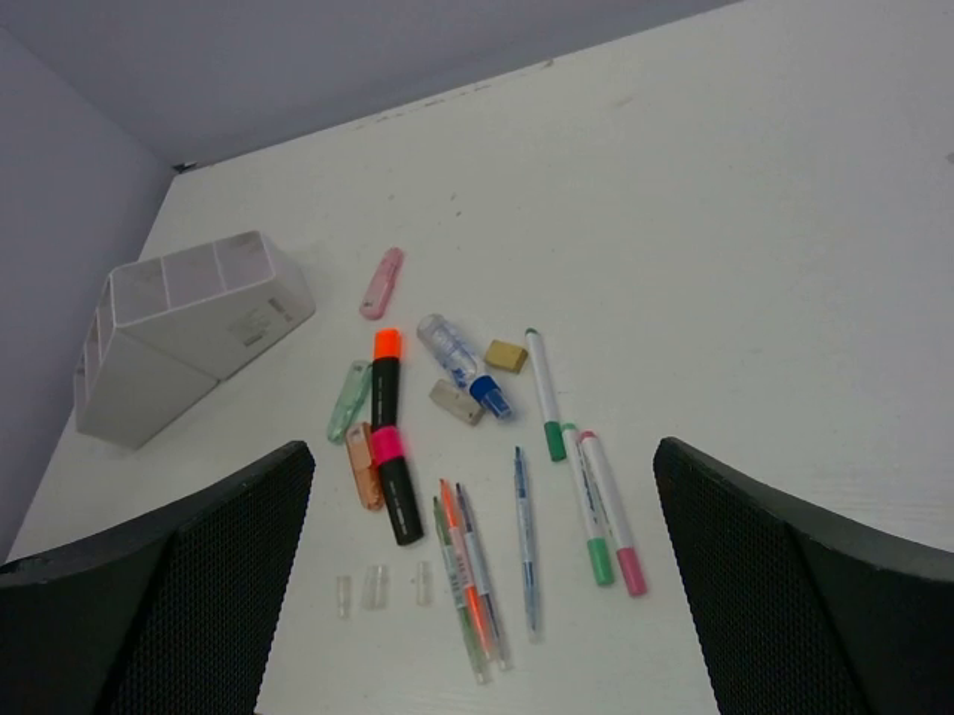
State whether the green marker at 598,550 appears left or right of the gripper.

right

What lateral correction lines the TCP up with the pink marker at 598,465 (cm)? Positive means right.

+8.2

Distance from the jaw tips to the green marker at 598,550 along the approach axis (cm)?

8.1

How far left/right must the TCP travel to sit in line with the orange cap at 385,338 (cm)? Use signs: + is right.

-10.0

How far back from the lens is the orange cap at 385,338 (cm)?

57.4

Where's the blue pen at 525,517 relative to the claw, left or right?

right

Euclidean distance, fingertips → the blue cap at 485,391 (cm)?

33.9

